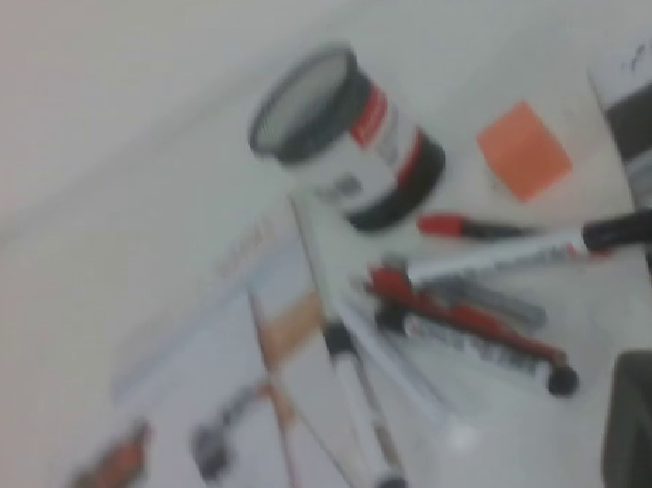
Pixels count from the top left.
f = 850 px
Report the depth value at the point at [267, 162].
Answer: 787 millimeters.
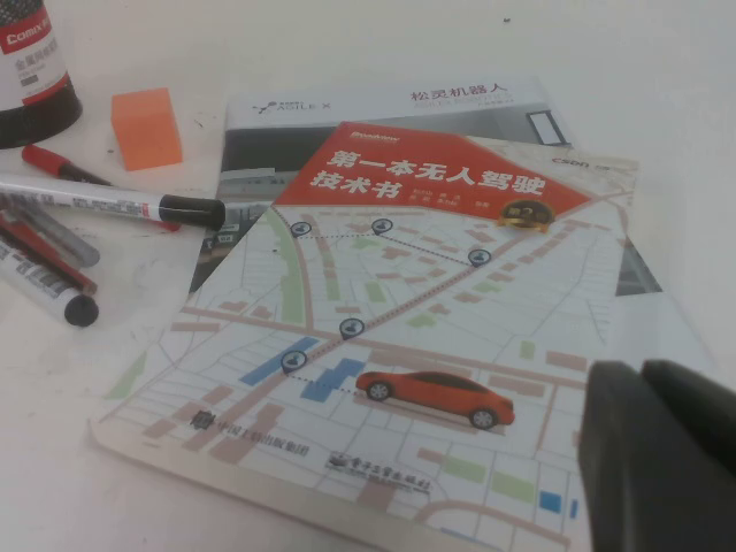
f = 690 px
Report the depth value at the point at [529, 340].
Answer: 284 millimeters.
